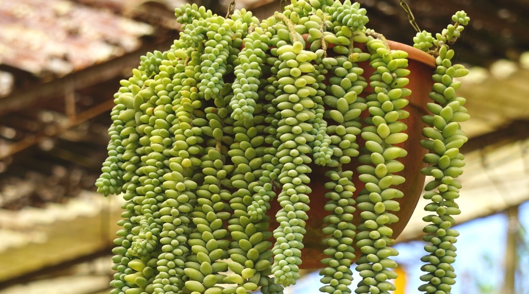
From the camera's point of view, is the terracotta pot at (410, 161) more than 30 cm away?
[A] Yes [B] No
A
How far off is the spot at (125, 158) from whoever took this picture?
[A] 36.1 cm [B] 25.2 cm [C] 51.6 cm [D] 73.8 cm
D
what is distance of the spot at (346, 116) to the camera
[A] 66.7 cm [B] 112.8 cm [C] 39.4 cm [D] 23.3 cm
A
For this image, determine the depth of the spot at (214, 108).
[A] 31.8 cm [B] 69.0 cm
B
What is the true 3D distance from the terracotta pot at (410, 161) to the spot at (364, 70)?
[A] 4.1 cm [B] 8.4 cm
B
What is the distance between the camera and the spot at (364, 70)?
[A] 140.4 cm [B] 69.3 cm [C] 34.2 cm
B
how far is the spot at (214, 108) from the spot at (125, 158) in real life
[A] 5.7 cm [B] 10.0 cm
B
